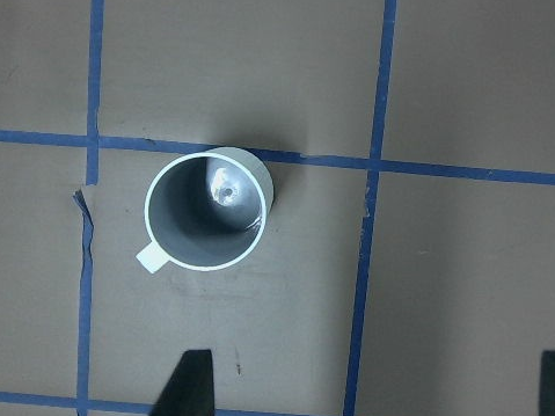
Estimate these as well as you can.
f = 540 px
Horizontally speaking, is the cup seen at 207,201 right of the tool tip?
No.
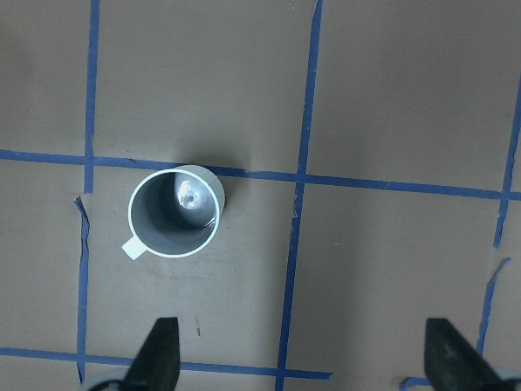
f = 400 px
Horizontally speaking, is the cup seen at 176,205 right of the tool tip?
No.
